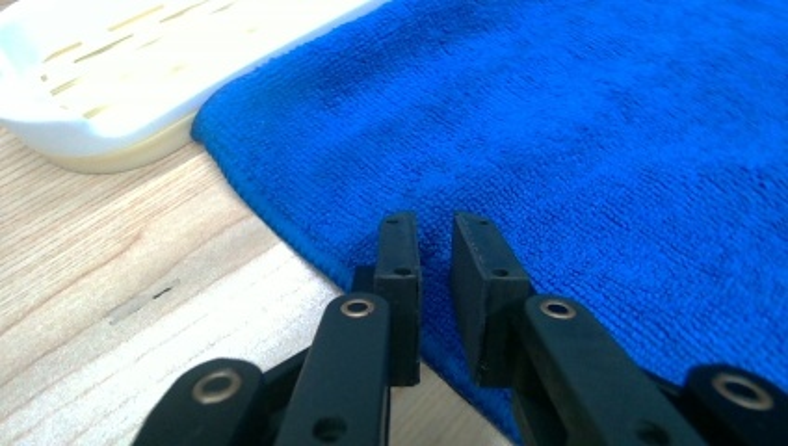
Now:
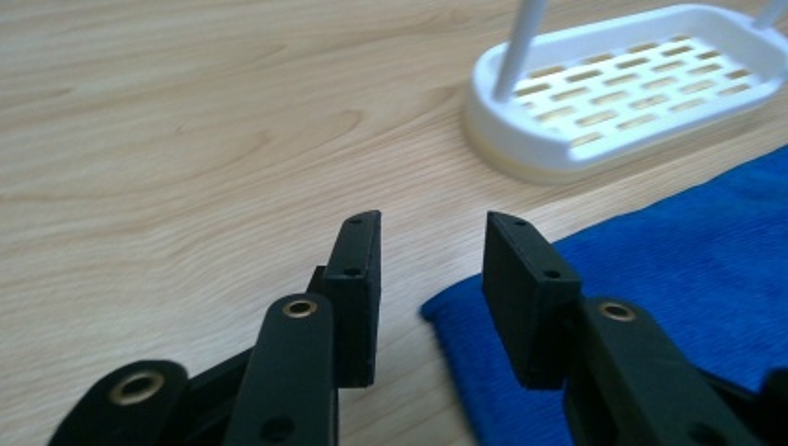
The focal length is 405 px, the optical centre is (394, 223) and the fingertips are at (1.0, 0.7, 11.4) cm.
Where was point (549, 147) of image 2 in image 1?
[62, 131]
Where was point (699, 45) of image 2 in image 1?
out of view
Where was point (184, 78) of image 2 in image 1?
out of view
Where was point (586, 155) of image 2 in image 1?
[126, 129]
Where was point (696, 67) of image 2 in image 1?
out of view
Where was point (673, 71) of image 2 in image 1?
out of view
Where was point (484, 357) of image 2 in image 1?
out of view
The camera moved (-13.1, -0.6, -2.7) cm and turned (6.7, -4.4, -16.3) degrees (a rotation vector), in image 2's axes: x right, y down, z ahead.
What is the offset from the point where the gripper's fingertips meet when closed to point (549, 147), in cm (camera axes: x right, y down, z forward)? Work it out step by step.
Same point in image 1: (62, 131)
Lens distortion: small
Without the rotation = (62, 131) rotated by (-6.7, 4.4, 16.3) degrees = (148, 105)
Parallax in x = 148 - 549 = -401 px
Pixels from centre = 148 - 394 = -246 px
Depth = (focal length × move right - pixels from centre × move ahead) / parallax = (405 × (-13.1) - (-246) × (-2.7)) / (-401) = (-5305.5 - 664.2) / (-401) = -5969.7 / (-401) = 14.9 cm
Right of the camera = (x - centre x) × depth / focal length = (549 - 394) × 14.9 / 405 = 5.7 cm
Down from the camera = (y - centre y) × depth / focal length = (147 - 223) × 14.9 / 405 = -2.8 cm
Offset = (right, down, depth) - fingertips = (5.7, -2.8, 14.9) - (1.0, 0.7, 11.4) = (4.7, -3.5, 3.5) cm
Between the fingers? no
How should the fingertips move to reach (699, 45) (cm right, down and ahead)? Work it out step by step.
Same point in image 1: out of view, so can't triangulate
Depth ≈ 21.5 cm
Right of the camera ≈ 16.4 cm
Down from the camera ≈ -9.6 cm
Offset = (right, down, depth) - fingertips = (16.4, -9.6, 21.5) - (1.0, 0.7, 11.4) = (15.4, -10.3, 10.1) cm
Between the fingers? no
